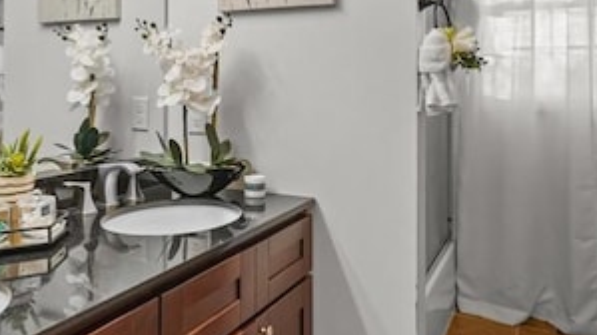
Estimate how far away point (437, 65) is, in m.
1.65
